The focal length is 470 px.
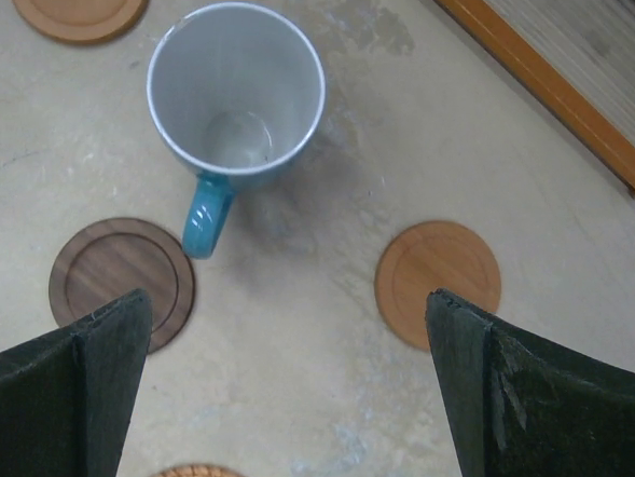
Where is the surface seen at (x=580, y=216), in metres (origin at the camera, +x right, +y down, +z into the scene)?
(0.195, -0.016, 0.356)

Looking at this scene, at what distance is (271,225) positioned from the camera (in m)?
0.315

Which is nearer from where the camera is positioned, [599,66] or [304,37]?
[304,37]

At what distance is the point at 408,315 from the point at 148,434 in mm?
187

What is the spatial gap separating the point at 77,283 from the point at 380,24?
273 mm

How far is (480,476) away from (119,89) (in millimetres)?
301

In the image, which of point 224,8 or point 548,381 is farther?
point 224,8

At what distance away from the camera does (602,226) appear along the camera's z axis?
0.359 metres

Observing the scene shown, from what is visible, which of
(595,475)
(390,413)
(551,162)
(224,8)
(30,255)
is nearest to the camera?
(595,475)

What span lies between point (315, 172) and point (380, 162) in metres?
0.047

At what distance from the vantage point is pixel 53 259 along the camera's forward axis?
288mm

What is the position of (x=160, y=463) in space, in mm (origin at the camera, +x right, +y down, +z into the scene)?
(-101, 143, 289)

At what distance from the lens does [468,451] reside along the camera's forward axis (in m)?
0.117

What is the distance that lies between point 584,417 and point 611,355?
336 mm

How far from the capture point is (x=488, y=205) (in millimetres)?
344

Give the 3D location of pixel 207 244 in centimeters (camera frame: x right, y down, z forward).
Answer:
(-5.4, 0.3, 22.8)

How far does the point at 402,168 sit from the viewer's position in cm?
33.5

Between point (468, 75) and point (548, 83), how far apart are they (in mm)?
54

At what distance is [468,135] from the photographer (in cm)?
34.6

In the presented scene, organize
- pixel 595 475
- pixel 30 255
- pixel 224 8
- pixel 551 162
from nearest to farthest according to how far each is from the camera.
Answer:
1. pixel 595 475
2. pixel 224 8
3. pixel 30 255
4. pixel 551 162

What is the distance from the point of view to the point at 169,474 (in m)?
0.286

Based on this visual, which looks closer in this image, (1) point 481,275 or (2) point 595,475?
(2) point 595,475

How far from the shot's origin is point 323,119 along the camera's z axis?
0.327 m
